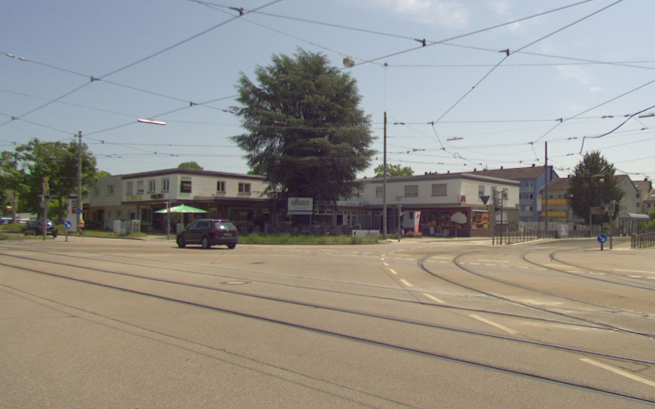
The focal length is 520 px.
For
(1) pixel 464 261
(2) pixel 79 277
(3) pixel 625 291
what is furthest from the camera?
(1) pixel 464 261

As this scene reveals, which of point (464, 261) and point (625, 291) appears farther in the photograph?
point (464, 261)

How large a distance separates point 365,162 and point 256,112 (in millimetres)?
13047

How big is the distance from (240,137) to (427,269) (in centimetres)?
3653

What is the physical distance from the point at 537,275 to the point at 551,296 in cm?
507

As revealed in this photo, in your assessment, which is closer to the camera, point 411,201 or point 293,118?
point 293,118

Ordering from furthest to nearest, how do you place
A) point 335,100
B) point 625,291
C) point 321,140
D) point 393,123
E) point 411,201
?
1. point 411,201
2. point 335,100
3. point 321,140
4. point 393,123
5. point 625,291

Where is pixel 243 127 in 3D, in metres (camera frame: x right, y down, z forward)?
(-7.73, -7.09, 50.71)

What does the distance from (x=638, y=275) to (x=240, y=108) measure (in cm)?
4269

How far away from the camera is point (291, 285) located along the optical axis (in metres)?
12.8

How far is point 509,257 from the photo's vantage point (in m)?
25.6

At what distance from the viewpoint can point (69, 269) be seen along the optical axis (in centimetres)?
1653

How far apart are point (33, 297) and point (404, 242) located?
40125 millimetres

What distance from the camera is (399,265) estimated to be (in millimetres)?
19464

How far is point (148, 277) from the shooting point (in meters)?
14.4

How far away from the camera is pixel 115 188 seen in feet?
229

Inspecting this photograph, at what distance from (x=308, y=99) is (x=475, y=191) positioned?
73.6ft

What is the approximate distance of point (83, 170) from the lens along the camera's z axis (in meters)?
66.2

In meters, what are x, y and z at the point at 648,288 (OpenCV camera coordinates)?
(8.12, 2.06, 12.40)

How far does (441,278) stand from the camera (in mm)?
14655

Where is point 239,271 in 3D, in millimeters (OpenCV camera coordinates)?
(-2645, 1974, 16392)

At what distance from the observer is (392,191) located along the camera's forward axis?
64119mm

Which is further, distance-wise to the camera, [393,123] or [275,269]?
[393,123]
